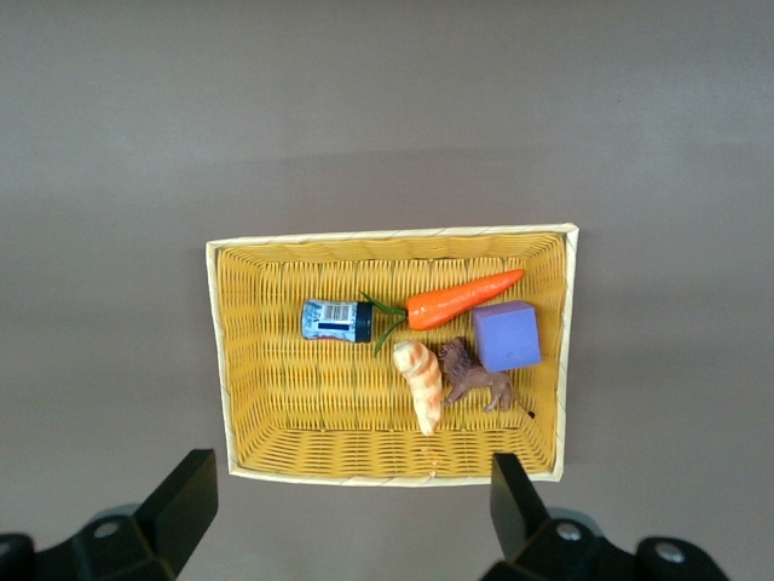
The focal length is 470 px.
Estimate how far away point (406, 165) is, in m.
0.533
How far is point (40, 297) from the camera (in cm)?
57.9
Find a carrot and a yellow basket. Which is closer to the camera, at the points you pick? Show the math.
Carrot: at (428, 309), depth ≈ 53.0 cm
Yellow basket: at (318, 412), depth ≈ 59.1 cm
Depths: 53.0 < 59.1
Closer: carrot
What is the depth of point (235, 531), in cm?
62.6
